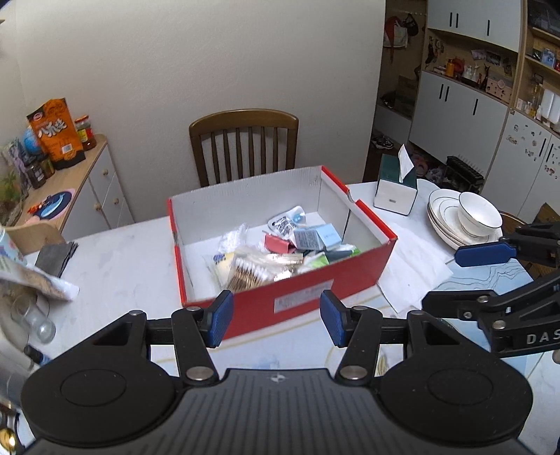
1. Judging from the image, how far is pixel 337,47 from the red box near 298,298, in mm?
1125
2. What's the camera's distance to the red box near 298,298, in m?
0.321
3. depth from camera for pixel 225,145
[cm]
109.2
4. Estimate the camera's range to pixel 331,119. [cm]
118.0
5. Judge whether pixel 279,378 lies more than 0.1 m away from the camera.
no
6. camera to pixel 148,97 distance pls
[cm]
84.5
